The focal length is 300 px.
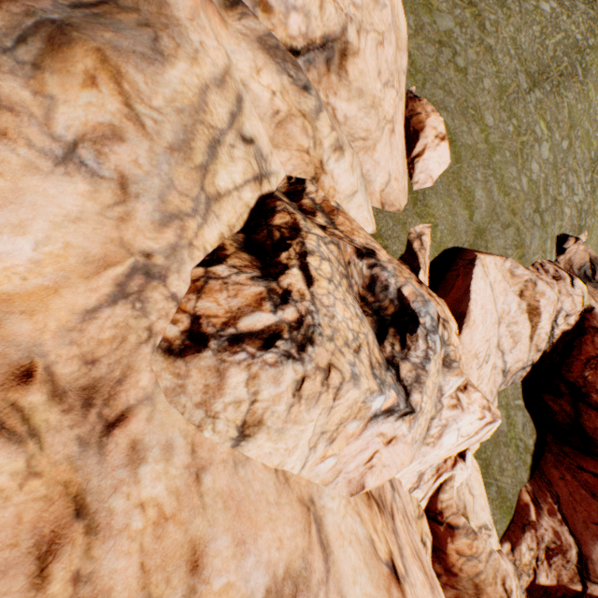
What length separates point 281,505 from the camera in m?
3.50

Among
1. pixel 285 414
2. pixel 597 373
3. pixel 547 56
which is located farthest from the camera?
pixel 547 56

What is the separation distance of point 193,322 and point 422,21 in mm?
17920

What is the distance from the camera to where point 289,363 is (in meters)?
3.72

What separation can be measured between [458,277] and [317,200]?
723cm

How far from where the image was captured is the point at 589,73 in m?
19.8

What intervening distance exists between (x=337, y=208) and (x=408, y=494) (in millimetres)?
8509

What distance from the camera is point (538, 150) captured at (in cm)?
1647

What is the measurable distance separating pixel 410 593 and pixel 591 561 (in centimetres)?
1373

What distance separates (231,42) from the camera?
18.8ft

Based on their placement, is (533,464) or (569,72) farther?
(569,72)

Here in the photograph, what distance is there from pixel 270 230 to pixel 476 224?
1148 cm

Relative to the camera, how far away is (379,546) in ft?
14.8

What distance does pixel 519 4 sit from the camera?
17.5 metres

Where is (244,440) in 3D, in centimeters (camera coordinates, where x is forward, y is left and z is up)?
(364, 66, -172)

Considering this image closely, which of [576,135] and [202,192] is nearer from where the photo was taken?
[202,192]

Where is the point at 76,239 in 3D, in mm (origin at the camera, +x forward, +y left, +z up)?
(3377, 2517, 670)

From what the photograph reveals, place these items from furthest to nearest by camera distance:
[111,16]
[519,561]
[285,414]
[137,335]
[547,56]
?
[547,56]
[519,561]
[111,16]
[285,414]
[137,335]

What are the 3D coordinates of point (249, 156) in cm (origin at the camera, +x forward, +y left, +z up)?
(572, 96, 273)

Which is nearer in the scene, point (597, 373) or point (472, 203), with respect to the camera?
point (472, 203)

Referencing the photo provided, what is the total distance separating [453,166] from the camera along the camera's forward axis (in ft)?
41.1

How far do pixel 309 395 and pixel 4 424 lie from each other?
9.42ft

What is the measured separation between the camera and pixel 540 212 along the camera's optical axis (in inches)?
627
